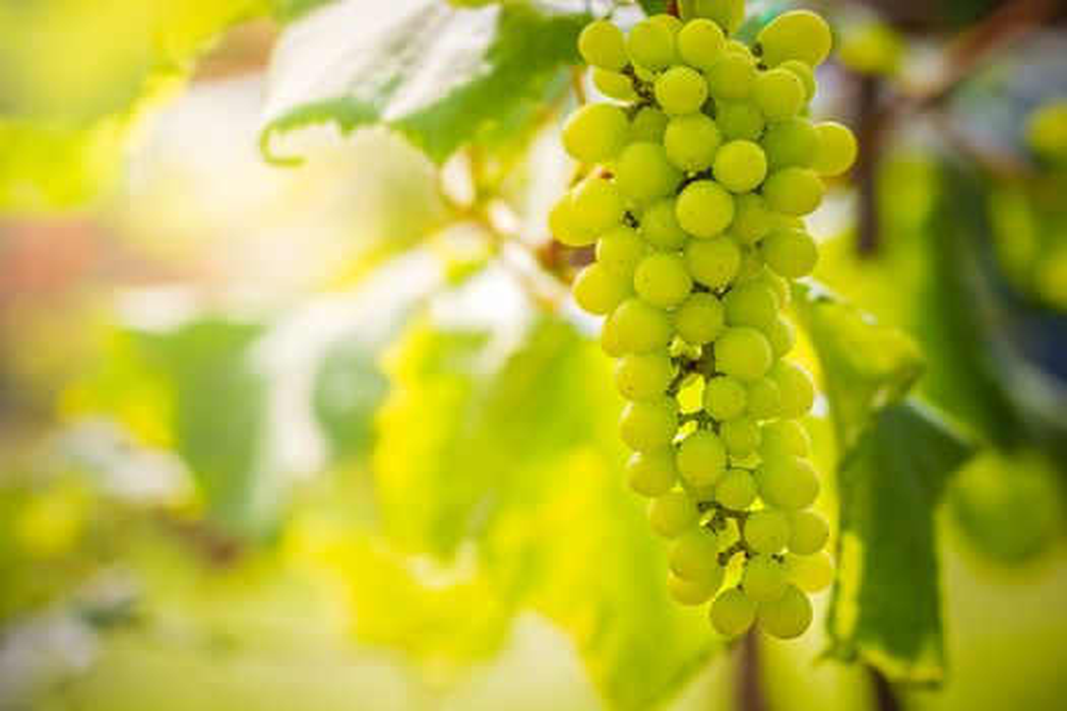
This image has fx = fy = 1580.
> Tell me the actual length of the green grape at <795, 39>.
Roughly 1.6 centimetres at its longest.
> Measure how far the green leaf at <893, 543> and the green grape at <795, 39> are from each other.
15.6 centimetres or so.
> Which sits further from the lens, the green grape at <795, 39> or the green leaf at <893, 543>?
The green leaf, I'd say.
